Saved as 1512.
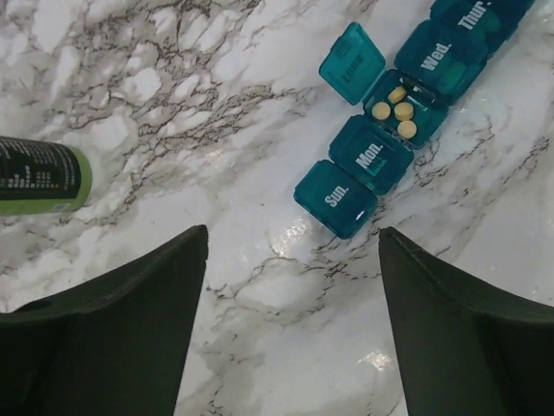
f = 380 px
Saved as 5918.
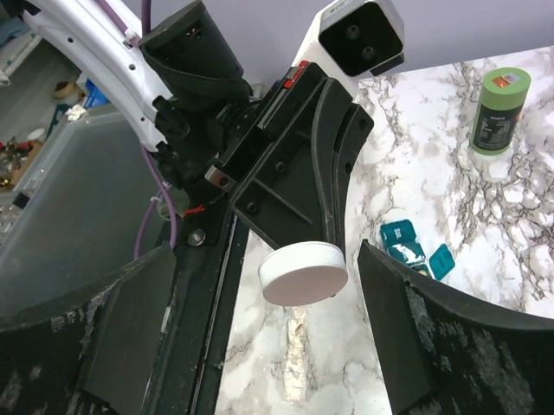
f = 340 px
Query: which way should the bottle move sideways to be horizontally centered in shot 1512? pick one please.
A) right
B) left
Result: A
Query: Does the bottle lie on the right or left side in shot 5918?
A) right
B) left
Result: A
